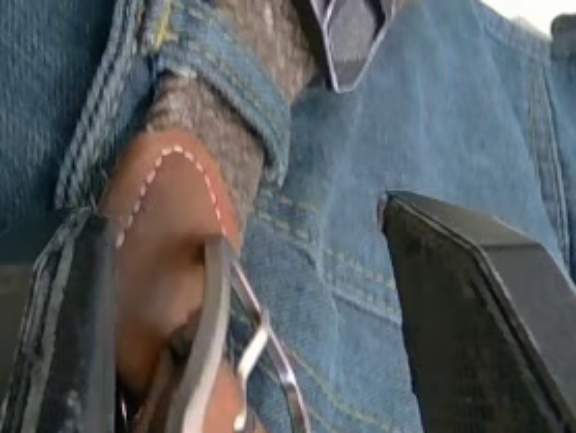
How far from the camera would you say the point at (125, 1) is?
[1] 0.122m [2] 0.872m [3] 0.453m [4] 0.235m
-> [1]
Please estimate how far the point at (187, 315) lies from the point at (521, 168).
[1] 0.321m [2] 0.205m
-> [2]
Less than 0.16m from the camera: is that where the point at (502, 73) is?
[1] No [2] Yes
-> [1]
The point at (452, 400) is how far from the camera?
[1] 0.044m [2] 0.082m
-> [2]
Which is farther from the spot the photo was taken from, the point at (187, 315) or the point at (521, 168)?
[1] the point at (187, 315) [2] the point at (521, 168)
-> [2]
